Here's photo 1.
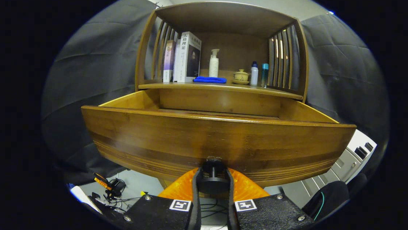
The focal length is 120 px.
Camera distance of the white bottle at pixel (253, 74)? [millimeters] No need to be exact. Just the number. 495
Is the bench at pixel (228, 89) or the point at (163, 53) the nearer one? bench at pixel (228, 89)
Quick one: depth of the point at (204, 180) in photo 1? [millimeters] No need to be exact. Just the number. 108
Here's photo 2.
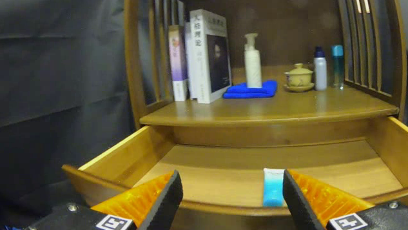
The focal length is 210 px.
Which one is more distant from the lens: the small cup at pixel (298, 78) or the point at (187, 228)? small cup at pixel (298, 78)
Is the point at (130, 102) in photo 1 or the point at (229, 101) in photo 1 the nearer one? point at (130, 102) in photo 1
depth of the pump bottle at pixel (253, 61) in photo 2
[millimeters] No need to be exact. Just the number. 566
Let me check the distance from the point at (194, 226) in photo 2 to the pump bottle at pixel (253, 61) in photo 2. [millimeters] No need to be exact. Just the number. 507
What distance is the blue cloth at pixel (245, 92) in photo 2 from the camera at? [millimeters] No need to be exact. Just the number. 560
